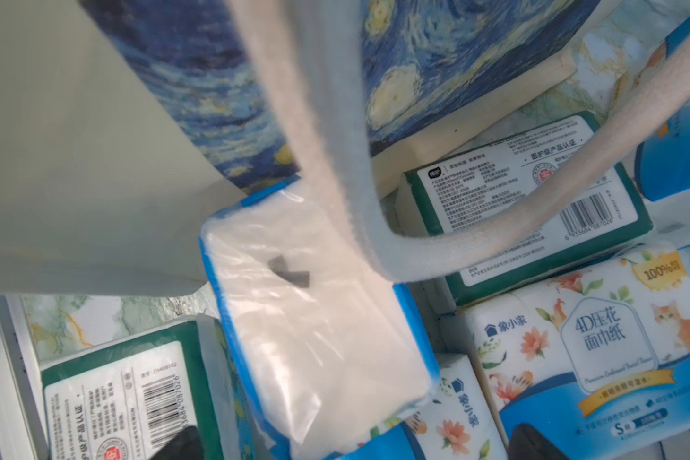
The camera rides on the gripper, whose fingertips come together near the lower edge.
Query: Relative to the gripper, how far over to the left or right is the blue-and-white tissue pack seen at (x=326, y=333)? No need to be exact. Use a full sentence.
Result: Taken left-right from the claw, the blue-and-white tissue pack seen at (x=326, y=333) is located 9 mm to the left.
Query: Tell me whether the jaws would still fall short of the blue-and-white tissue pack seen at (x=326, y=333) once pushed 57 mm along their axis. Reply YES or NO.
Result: NO
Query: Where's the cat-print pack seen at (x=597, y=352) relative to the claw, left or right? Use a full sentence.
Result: In the photo, the cat-print pack seen at (x=597, y=352) is found to the right of the gripper.
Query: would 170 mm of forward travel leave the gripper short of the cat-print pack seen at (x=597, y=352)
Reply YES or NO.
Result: NO
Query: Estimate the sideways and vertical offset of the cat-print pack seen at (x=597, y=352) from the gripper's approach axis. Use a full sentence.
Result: To center the cat-print pack seen at (x=597, y=352) on the tool axis, the gripper moves 138 mm to the right and 34 mm down.
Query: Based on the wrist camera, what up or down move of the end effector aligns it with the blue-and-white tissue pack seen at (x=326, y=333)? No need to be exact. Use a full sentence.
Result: The up/down offset of the blue-and-white tissue pack seen at (x=326, y=333) from the tool axis, in the gripper's frame, is 13 mm up.
